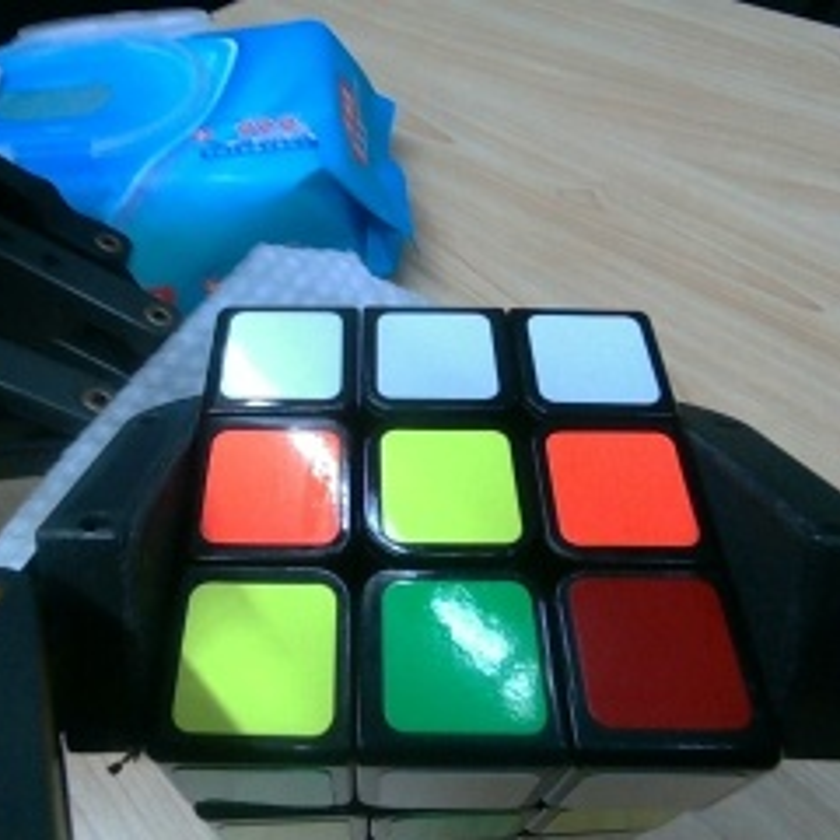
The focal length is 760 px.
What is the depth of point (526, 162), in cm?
33.9
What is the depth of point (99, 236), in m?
0.155
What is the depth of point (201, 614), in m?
0.066
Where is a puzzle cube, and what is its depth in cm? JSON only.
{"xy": [453, 509], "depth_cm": 7.2}
